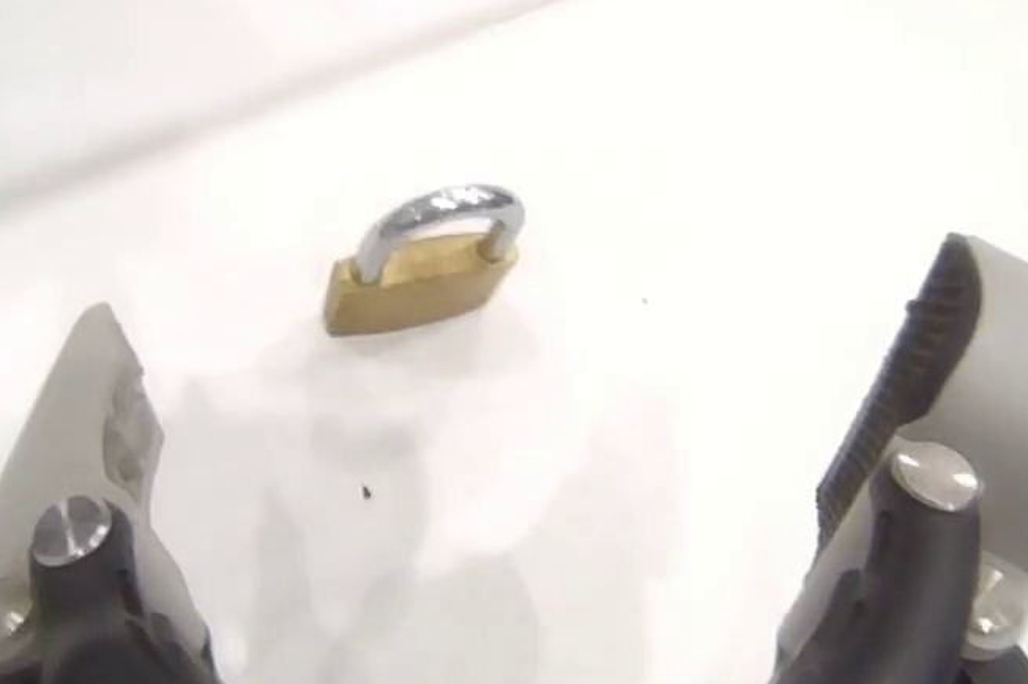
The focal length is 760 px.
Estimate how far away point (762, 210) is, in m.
0.26
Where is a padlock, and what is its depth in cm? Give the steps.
Pixel: (396, 282)
Edge pixels: (331, 282), (516, 236)
Size in pixels = sqrt((516 - 331)^2 + (282 - 236)^2) = 191 px
True size ≈ 4.5 cm
Distance from the camera = focal length * true size / size in pixels = 760 * 4.5 / 191 = 17.9 cm
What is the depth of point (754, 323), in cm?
24.4
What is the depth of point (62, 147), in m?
0.19
